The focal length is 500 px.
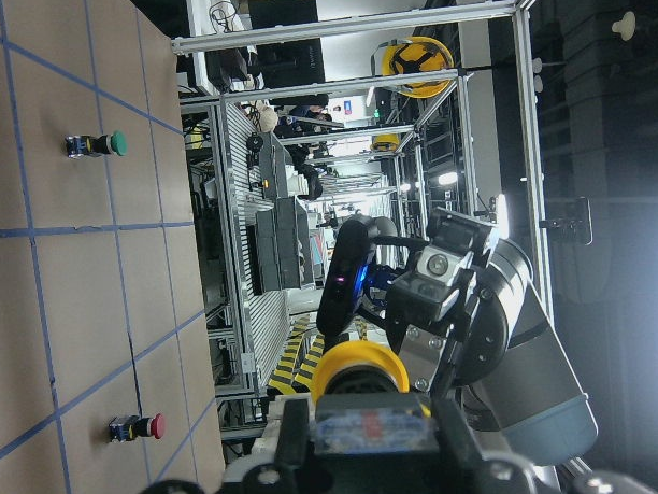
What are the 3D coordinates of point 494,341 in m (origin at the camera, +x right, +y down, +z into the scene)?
(0.098, 0.056, 0.295)

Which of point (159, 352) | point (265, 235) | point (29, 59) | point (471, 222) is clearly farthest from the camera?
point (265, 235)

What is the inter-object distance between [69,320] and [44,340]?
6.4cm

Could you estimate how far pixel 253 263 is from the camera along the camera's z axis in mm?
2143

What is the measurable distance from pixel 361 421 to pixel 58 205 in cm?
70.0

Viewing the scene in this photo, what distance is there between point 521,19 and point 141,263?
44.68 inches

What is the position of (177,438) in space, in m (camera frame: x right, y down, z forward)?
(-0.326, 0.413, 1.075)

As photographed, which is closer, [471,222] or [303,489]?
[303,489]

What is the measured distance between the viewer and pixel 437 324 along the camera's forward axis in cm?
24.7

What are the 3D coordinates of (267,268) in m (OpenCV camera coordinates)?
(-0.280, 0.097, 2.257)

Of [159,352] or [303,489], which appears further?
[159,352]

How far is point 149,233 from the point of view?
104.1 cm

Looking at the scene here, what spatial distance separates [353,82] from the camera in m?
1.861

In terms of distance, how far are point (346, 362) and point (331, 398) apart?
0.033 m

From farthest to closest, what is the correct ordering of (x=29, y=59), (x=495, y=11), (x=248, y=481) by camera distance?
(x=495, y=11) → (x=29, y=59) → (x=248, y=481)

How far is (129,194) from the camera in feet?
3.136

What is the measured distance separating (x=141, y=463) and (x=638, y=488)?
0.938 metres

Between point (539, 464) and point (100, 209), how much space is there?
74.2cm

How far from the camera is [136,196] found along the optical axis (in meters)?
0.984

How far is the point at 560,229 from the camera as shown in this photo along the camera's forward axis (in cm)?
143.0

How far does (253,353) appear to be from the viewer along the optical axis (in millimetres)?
1990

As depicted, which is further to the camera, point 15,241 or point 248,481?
point 15,241

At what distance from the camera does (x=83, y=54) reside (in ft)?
2.713
